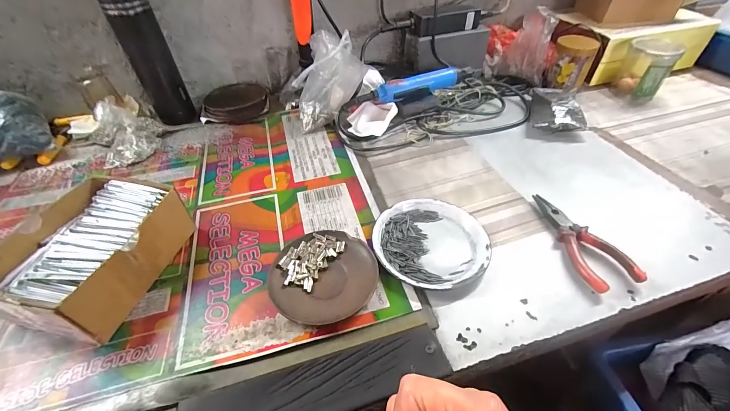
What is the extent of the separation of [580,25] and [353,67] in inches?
19.57

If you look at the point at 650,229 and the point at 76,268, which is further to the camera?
the point at 650,229

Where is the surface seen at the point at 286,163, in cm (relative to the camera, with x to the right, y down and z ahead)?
(-12.5, -6.6, 51.3)

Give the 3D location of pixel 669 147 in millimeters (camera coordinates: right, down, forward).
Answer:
(501, -95, 533)

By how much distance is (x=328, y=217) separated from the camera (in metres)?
0.427

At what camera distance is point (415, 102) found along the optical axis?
23.52 inches

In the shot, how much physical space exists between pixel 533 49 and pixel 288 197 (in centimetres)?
56.1

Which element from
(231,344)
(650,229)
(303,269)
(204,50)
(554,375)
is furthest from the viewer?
(204,50)

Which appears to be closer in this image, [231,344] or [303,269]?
[231,344]

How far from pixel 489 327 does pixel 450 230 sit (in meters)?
0.124

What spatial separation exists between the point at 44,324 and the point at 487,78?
2.640ft

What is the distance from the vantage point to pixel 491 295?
0.345 meters

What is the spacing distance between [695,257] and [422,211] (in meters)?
0.316

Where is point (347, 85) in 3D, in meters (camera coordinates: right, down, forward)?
(-0.030, -0.207, 0.557)

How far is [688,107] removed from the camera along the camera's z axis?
2.086 ft

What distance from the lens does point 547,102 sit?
1.881 feet

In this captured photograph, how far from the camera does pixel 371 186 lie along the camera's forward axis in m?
0.471

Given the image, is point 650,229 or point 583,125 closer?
point 650,229

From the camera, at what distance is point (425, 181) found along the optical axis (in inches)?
18.87

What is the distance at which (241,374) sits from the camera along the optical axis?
288 millimetres

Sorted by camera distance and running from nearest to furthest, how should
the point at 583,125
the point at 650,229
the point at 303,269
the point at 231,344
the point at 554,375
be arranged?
the point at 231,344 < the point at 303,269 < the point at 650,229 < the point at 554,375 < the point at 583,125

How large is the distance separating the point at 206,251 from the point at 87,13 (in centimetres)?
47.2

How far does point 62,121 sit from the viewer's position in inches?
23.40
